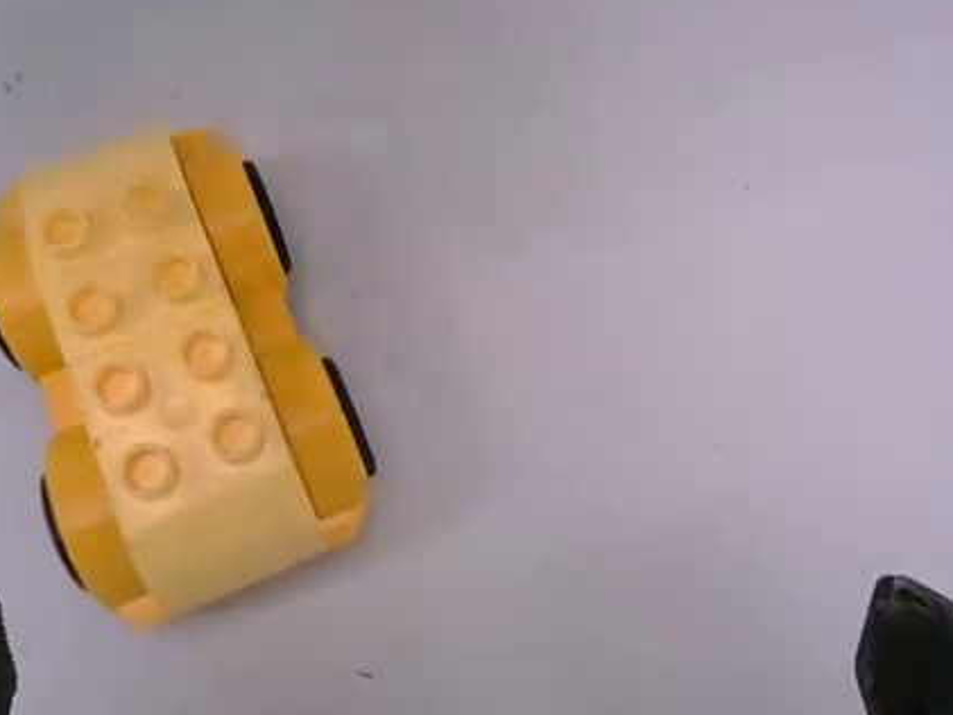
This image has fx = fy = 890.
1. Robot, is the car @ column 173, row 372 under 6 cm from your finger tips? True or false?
False.
